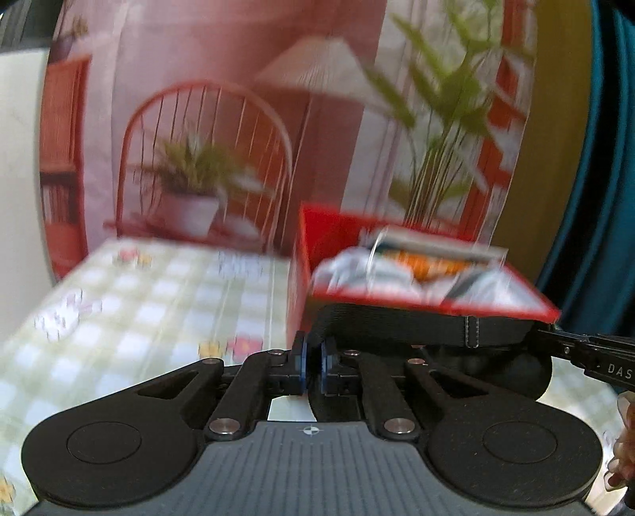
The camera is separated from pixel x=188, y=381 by 81mm.
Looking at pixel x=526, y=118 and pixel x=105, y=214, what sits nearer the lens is pixel x=526, y=118.
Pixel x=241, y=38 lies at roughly 444mm from the camera.
